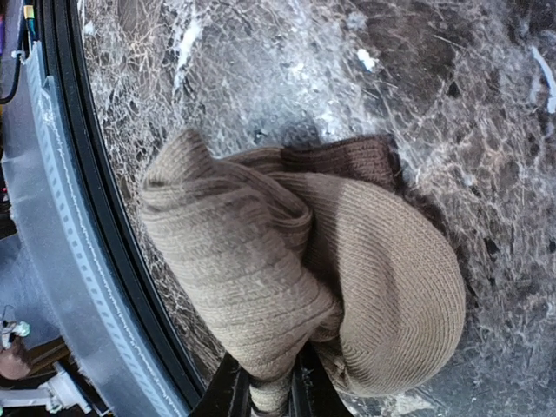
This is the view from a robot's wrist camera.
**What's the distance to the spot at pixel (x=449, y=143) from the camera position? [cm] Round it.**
Somewhere near 6 cm.

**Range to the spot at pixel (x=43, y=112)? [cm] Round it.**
The camera is 18 cm from the spot at pixel (x=43, y=112).

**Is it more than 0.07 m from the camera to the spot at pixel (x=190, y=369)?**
Yes

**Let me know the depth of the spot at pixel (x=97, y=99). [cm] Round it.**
Roughly 14 cm from the viewpoint.

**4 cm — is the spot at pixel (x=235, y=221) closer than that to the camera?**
No

